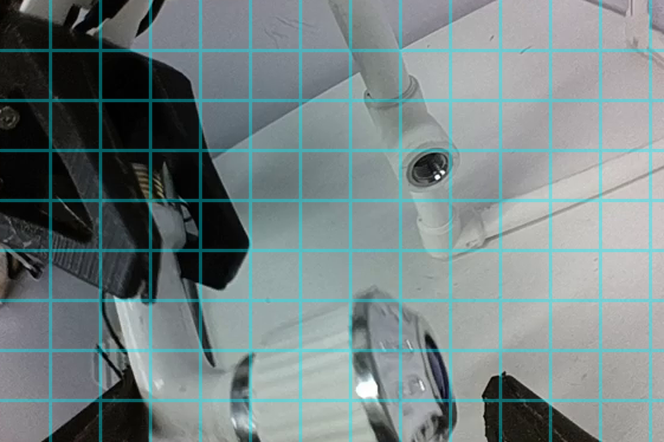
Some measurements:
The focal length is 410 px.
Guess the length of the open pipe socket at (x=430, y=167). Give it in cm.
2.8cm or so.
